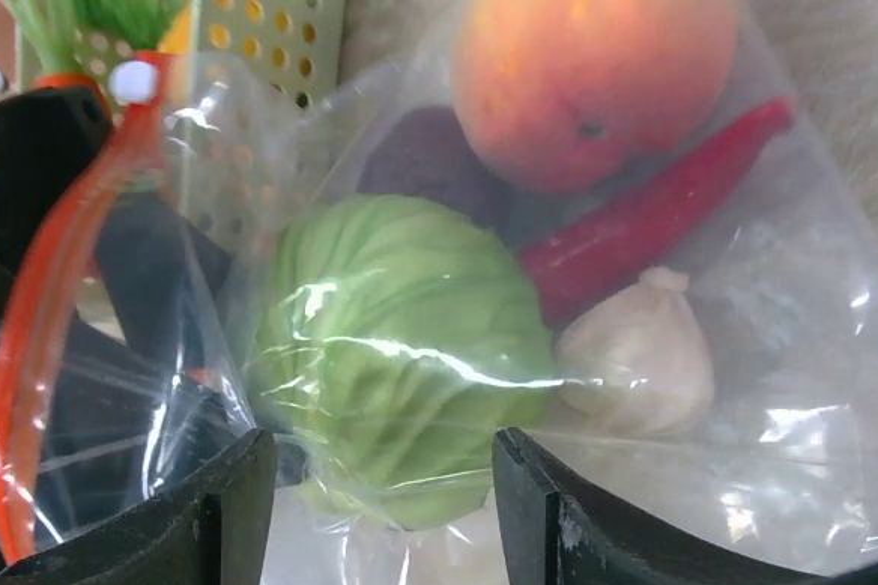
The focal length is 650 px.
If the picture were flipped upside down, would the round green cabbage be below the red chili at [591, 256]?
no

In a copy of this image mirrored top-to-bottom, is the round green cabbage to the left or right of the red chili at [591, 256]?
left

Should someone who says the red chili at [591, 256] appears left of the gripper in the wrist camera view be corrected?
yes

